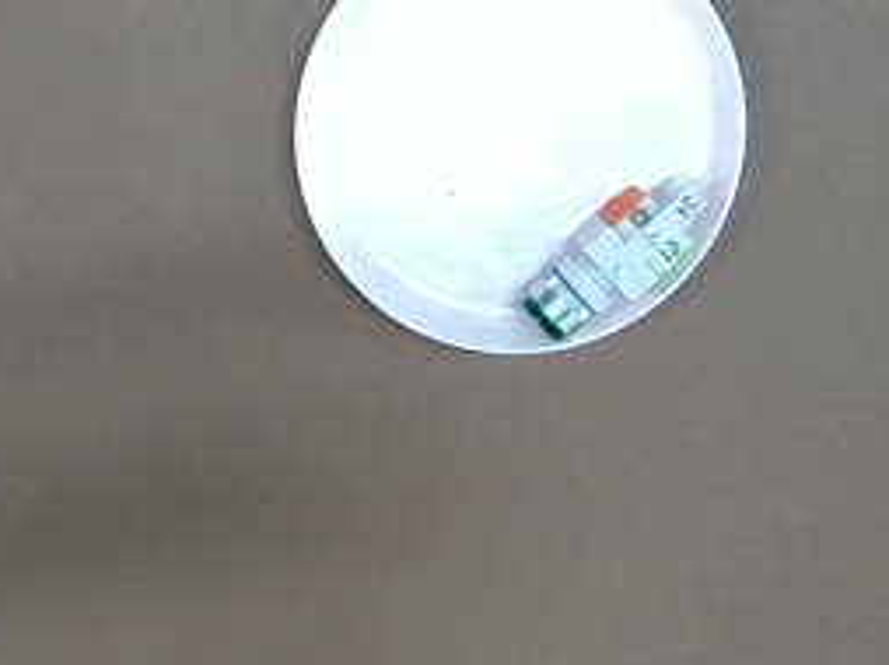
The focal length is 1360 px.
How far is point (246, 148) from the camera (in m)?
0.582
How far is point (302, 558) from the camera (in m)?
0.614
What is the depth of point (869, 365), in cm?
58.5
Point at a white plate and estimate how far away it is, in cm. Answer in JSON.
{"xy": [523, 61], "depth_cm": 56.7}
